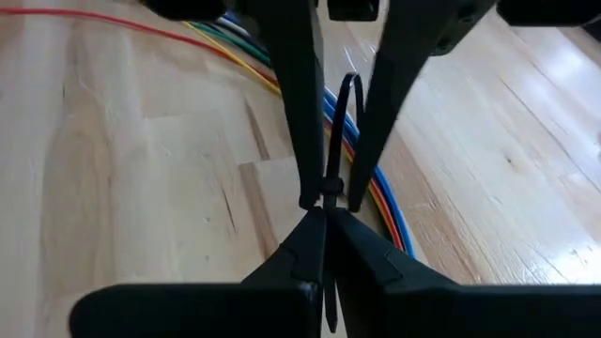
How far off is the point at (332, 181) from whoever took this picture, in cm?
About 10.9 cm.

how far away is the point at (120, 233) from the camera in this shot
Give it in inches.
About 5.5 in.

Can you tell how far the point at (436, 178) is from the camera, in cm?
About 20.1 cm.

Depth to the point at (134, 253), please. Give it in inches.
About 5.4 in.

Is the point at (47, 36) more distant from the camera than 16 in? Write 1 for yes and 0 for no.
0

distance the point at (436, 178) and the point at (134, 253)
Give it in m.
About 0.179 m.

